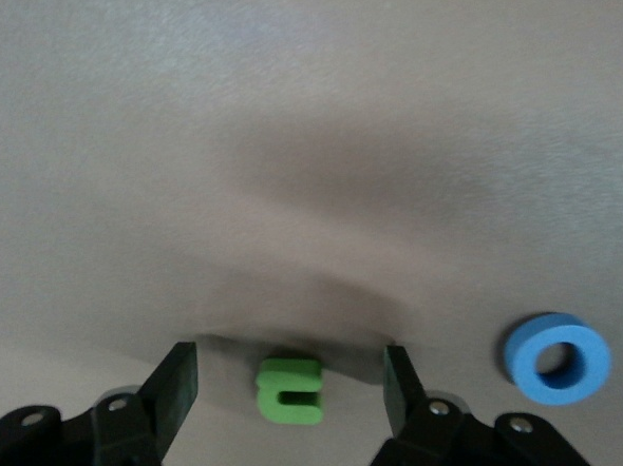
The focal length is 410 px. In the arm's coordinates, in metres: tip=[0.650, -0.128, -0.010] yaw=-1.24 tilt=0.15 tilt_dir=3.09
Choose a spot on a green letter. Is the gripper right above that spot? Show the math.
Green letter: at (289, 390)
Spot straight below the gripper: (290, 372)
Error right in the picture ≈ 0.002 m
Error up in the picture ≈ 0.002 m
Picture right, in the arm's axes = (cos(yaw), sin(yaw)) = (cos(-1.24), sin(-1.24)) = (0.325, -0.946)
Picture up, in the arm's axes = (-sin(yaw), cos(yaw)) = (0.946, 0.325)
Move = error right × picture right + error up × picture up = 0.002 × (0.325, -0.946) + 0.002 × (0.946, 0.325) = (0.003, -0.001) m
New position = tip + move = (0.650, -0.128) + (0.003, -0.001) = (0.653, -0.129) m
Length of the move = √(0.003² + (-0.001)²) = 0.003 m
Lined up (within 0.02 m)? 0.003 < 0.02, so yes
